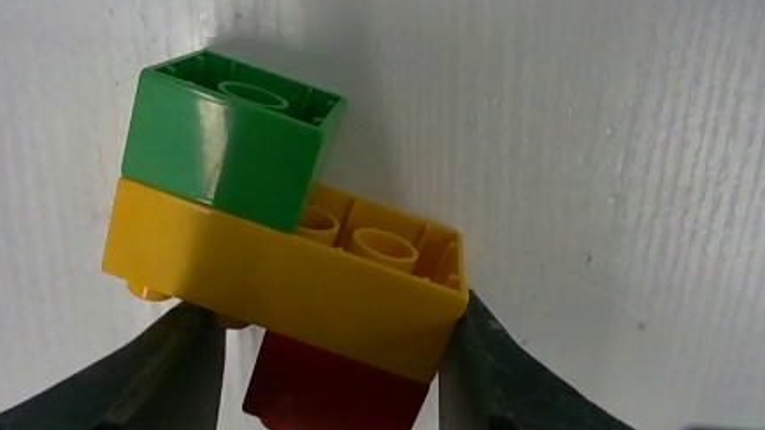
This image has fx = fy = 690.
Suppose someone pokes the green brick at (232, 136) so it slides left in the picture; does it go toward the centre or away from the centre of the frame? Away from the centre
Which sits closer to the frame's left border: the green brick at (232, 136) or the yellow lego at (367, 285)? The green brick
